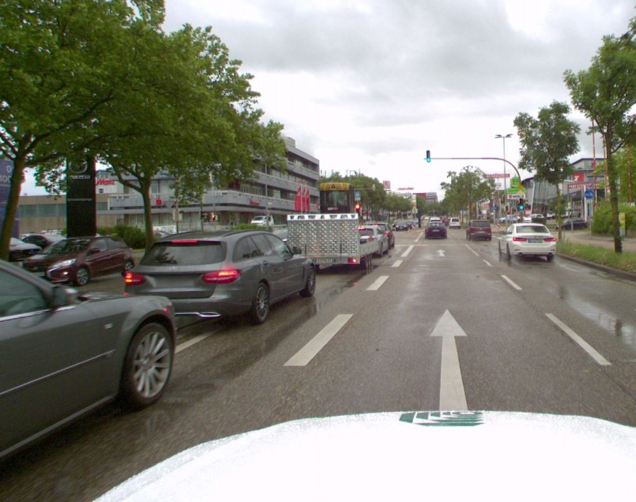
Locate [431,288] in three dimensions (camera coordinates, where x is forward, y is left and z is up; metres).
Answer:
(11.02, -2.53, -0.84)

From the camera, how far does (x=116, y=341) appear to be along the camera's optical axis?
4394 millimetres

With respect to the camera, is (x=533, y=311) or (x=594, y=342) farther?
(x=533, y=311)

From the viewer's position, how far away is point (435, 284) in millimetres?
11997

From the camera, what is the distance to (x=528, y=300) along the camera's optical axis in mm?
9053

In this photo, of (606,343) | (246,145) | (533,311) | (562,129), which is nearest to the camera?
(606,343)

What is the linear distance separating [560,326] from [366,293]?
4964mm

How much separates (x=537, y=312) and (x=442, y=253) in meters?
16.5

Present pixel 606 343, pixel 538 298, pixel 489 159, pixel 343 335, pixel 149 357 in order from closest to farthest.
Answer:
1. pixel 149 357
2. pixel 606 343
3. pixel 343 335
4. pixel 538 298
5. pixel 489 159

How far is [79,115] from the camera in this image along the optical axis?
774 inches

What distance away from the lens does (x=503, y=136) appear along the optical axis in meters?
50.6

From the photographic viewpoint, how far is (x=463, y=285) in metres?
11.5

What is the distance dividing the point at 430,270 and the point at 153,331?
11.7 m

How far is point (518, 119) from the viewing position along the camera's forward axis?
78.1ft

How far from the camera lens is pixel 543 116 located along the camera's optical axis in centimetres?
2204

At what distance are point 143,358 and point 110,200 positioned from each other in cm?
8175

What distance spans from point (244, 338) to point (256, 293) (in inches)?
40.3

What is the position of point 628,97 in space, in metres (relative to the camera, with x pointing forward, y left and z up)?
(13.11, -9.04, 4.41)

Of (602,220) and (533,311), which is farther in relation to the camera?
(602,220)

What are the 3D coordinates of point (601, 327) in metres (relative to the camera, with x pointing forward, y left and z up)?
(6.56, -3.98, -1.10)

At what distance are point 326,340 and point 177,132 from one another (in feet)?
58.4

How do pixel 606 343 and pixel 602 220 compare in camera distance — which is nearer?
pixel 606 343

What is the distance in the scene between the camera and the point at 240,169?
2917 centimetres
